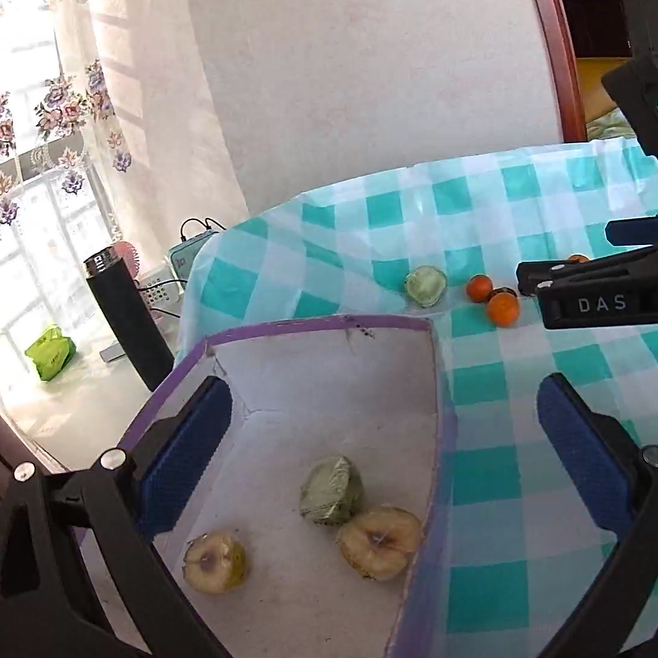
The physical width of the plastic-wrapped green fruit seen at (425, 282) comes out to two inches.
